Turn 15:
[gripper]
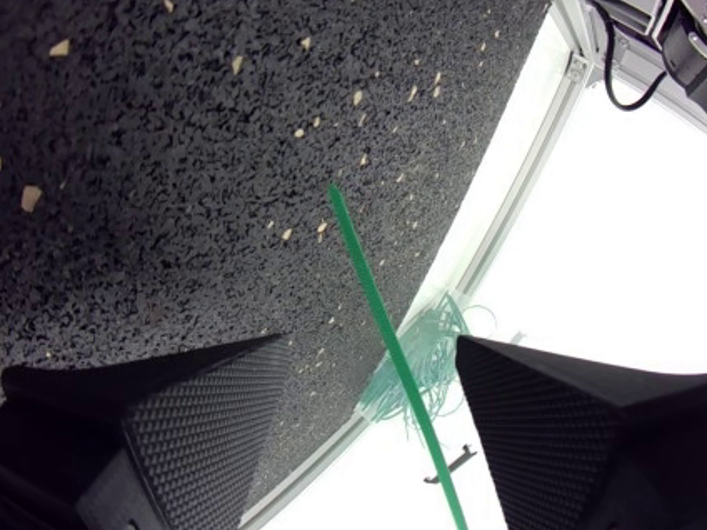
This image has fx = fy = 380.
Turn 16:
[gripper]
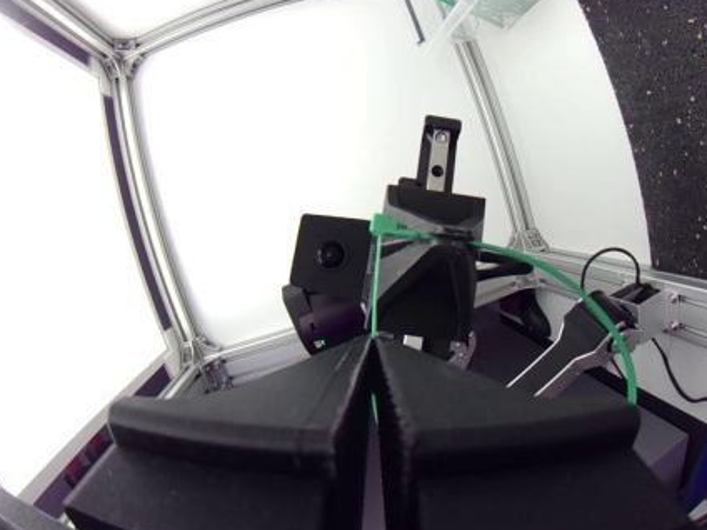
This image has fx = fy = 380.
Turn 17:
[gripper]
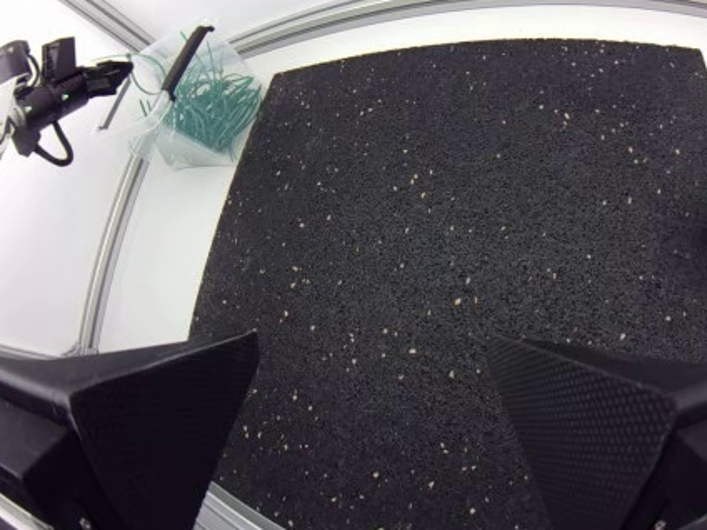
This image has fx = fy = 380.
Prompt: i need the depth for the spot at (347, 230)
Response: 39.4 centimetres

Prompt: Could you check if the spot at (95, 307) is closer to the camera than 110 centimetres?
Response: yes

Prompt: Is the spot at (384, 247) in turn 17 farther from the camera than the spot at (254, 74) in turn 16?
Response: no

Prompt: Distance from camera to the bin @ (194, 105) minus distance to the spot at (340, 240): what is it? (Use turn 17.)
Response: 8.7 centimetres

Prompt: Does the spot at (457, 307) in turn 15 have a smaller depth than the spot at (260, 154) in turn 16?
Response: yes

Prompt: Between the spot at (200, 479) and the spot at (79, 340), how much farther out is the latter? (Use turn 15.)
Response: 2.0 centimetres

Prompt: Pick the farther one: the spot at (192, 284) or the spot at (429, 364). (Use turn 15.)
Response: the spot at (429, 364)

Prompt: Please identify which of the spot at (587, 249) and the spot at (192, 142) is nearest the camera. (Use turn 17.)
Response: the spot at (587, 249)

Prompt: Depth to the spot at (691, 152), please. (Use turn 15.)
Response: 42.6 centimetres

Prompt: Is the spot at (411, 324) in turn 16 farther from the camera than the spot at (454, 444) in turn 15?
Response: no

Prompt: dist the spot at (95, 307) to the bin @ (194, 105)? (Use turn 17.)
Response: 48.3 centimetres

